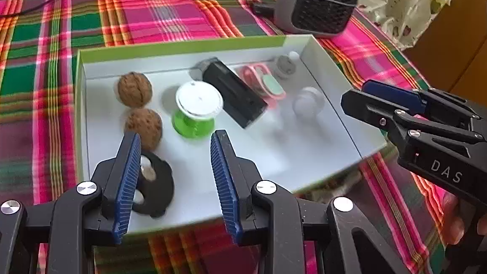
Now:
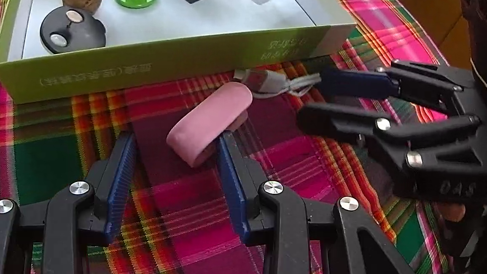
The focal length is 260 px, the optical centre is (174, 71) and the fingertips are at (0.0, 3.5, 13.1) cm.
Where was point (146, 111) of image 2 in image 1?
[214, 247]
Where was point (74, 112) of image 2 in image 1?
[152, 251]
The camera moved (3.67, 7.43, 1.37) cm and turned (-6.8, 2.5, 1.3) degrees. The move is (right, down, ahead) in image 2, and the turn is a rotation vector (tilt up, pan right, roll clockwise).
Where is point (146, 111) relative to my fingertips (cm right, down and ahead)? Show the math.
Match in image 1: (214, 247)
Lens distortion: too large to triangulate
Estimated depth ~ 14.0 cm
Right of the camera = (x - centre x) * depth / focal length = (146 - 174) * 14.0 / 260 = -1.5 cm
Down from the camera = (y - centre y) * depth / focal length = (111 - 71) * 14.0 / 260 = 2.2 cm
From the fingertips = (right, down, depth) - fingertips = (-1.5, 2.2, 14.0) - (0.0, 3.5, 13.1) = (-1.5, -1.3, 0.9) cm
Is that point where the fingertips would close? maybe
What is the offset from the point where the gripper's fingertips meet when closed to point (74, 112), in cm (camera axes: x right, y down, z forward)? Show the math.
Match in image 1: (152, 251)
Lens distortion: too large to triangulate
Estimated depth ~ 13.3 cm
Right of the camera ~ -5.5 cm
Down from the camera ~ 2.2 cm
From the fingertips = (right, down, depth) - fingertips = (-5.5, 2.2, 13.3) - (0.0, 3.5, 13.1) = (-5.5, -1.3, 0.2) cm
Is that point where the fingertips would close? no
